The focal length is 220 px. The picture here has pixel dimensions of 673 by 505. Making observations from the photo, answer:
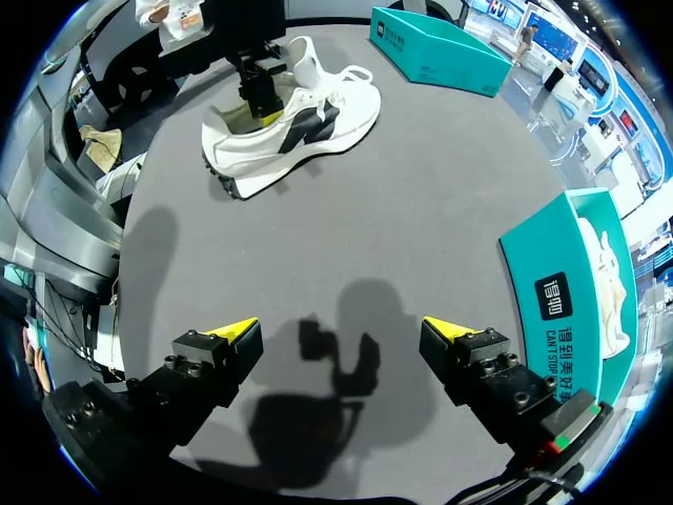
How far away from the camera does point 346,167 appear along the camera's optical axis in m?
0.30

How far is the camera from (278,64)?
148mm

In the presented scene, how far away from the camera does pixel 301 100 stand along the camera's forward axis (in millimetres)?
221

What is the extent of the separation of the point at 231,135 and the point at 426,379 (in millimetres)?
360

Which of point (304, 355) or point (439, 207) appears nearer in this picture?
point (304, 355)

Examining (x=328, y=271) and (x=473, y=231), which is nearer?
(x=328, y=271)

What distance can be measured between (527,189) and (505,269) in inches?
7.99

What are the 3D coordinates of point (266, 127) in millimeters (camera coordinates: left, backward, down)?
(86, -222, -132)

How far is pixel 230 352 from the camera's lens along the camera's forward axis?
0.07m

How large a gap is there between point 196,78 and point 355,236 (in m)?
0.70

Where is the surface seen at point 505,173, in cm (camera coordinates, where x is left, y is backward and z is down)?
(-31.3, -32.6, -13.3)

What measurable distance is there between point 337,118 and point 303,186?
108mm

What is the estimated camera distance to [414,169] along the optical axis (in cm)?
30.9

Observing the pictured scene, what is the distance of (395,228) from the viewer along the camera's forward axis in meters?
0.27

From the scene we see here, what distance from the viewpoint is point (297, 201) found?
0.925 ft

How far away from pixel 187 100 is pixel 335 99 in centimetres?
44.1

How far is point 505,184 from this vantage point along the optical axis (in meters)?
0.32

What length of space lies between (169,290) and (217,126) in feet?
0.72

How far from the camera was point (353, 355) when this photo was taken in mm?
219

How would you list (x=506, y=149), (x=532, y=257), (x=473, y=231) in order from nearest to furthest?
1. (x=532, y=257)
2. (x=473, y=231)
3. (x=506, y=149)

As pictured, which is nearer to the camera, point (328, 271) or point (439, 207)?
point (328, 271)

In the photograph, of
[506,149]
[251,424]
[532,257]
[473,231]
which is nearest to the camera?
[251,424]

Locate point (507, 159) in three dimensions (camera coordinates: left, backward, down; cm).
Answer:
(-34.3, -34.2, -17.2)
